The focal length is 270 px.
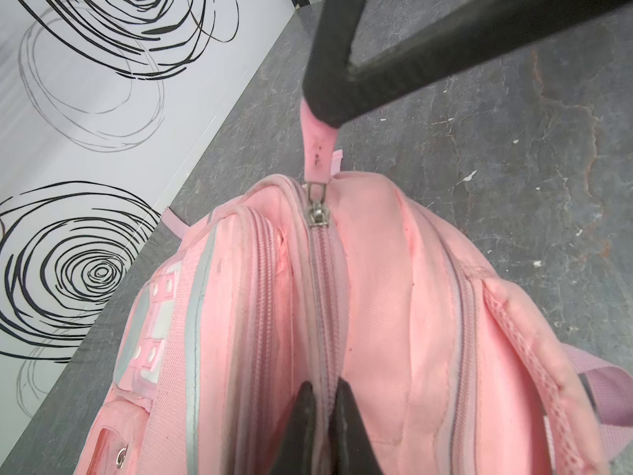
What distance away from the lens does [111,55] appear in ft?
1.560

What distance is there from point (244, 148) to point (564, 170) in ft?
1.533

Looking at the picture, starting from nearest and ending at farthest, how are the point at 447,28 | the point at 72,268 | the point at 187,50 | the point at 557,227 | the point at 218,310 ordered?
1. the point at 447,28
2. the point at 218,310
3. the point at 557,227
4. the point at 72,268
5. the point at 187,50

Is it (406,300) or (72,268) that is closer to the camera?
(406,300)

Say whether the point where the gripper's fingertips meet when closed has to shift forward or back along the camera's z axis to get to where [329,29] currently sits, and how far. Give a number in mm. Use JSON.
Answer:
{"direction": "back", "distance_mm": 24}

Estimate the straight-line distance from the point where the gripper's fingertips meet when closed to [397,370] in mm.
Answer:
31

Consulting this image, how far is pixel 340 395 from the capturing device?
0.082 metres

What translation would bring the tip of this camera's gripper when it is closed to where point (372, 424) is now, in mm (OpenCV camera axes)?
(19, 13, 4)

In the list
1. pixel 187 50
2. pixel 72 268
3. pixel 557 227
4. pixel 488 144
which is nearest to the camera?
pixel 557 227

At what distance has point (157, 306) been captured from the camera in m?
0.269

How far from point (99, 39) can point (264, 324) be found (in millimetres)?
600

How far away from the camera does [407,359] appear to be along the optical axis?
4.17 inches

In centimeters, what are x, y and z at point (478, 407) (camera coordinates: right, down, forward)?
(7.0, 6.9, 11.1)

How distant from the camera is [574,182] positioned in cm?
22.8

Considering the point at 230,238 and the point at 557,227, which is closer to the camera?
the point at 230,238

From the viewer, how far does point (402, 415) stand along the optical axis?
101mm

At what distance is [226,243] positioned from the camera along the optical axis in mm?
122

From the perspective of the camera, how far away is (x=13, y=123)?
1.356ft

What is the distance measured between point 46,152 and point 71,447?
421 mm

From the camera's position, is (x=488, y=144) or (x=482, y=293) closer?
(x=482, y=293)

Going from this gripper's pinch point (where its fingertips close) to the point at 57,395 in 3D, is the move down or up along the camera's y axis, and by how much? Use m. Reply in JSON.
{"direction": "down", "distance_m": 0.194}

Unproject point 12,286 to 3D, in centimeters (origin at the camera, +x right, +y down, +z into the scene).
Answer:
(-49.6, 7.5, 44.9)

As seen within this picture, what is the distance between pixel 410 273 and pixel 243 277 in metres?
0.073

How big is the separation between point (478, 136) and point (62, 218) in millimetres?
653

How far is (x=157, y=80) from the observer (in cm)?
53.1

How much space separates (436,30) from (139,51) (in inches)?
24.59

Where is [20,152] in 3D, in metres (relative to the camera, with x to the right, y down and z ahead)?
(-0.453, -0.122, 0.424)
